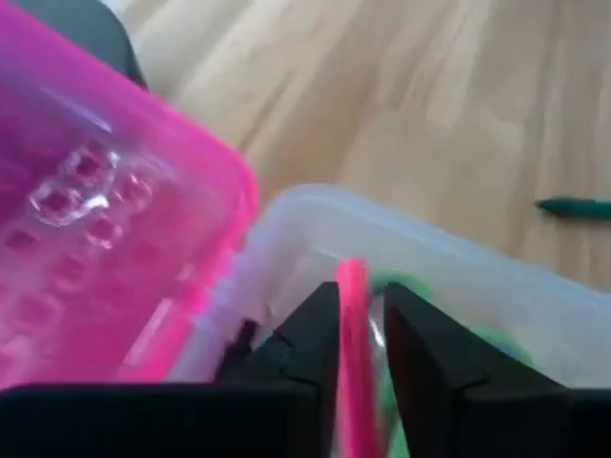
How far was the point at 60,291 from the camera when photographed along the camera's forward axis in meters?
0.144

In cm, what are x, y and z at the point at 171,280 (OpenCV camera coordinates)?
(-4.8, 1.9, 15.2)

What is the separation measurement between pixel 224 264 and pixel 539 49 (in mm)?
230

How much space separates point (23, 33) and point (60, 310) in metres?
0.091

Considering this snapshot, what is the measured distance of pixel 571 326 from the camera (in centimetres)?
12.7

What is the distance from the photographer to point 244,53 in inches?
8.94

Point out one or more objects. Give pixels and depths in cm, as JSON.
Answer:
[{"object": "pink marker", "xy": [352, 344], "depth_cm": 10.1}]

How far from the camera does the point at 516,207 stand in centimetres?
18.3

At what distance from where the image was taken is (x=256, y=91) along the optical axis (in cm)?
21.3

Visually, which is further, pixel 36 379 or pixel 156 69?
pixel 156 69

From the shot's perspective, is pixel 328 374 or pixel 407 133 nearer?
pixel 328 374

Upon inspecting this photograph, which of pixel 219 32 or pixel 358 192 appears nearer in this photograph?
pixel 358 192

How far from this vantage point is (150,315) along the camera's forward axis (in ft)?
0.483

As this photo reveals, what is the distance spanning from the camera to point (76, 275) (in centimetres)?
14.7

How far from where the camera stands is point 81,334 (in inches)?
5.58

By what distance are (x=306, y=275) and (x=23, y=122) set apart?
113 millimetres

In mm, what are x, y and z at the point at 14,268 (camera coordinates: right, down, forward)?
(-95, 13, 141)

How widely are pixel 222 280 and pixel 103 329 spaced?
0.161 ft
